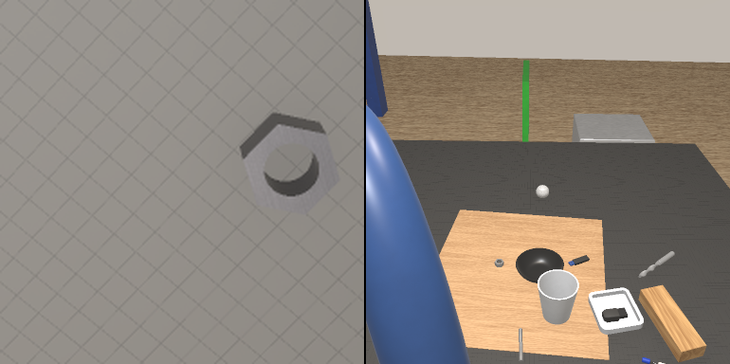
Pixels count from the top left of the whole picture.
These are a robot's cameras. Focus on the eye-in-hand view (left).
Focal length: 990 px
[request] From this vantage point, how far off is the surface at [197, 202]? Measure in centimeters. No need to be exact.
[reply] 31 centimeters.
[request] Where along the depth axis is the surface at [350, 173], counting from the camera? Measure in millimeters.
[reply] 309 millimeters.
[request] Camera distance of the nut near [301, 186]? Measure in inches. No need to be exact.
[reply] 12 inches.
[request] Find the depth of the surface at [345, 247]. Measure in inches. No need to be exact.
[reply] 12 inches.
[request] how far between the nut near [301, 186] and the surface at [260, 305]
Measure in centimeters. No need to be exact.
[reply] 4 centimeters.
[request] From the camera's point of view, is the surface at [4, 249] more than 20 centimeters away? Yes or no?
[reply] Yes.
